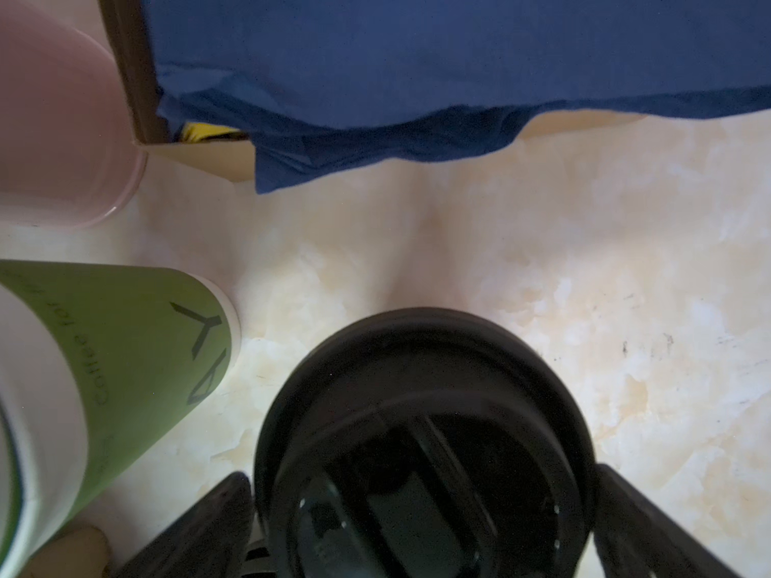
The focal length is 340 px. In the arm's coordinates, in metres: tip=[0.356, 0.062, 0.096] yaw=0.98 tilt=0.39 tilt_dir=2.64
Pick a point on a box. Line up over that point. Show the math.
Box: pixel (135, 56)
Where the gripper would land: (422, 489)
Offset right in the image ~ -0.099 m
Offset up in the image ~ 0.124 m
Image right, in the arm's axes = (cos(yaw), sin(yaw)) = (cos(0.98), sin(0.98)) = (0.557, 0.830)
Image up, in the arm's axes = (-sin(yaw), cos(yaw)) = (-0.830, 0.557)
Move = offset right * image right + offset up * image up = -0.099 * (0.557, 0.830) + 0.124 * (-0.830, 0.557) = (-0.158, -0.013) m
Target = tip + move = (0.356, 0.062) + (-0.158, -0.013) = (0.198, 0.049) m
Distance to move = sqrt((-0.158)**2 + (-0.013)**2) = 0.159 m
Lined up before the move (within 0.02 m)? 0.159 >= 0.02, so no
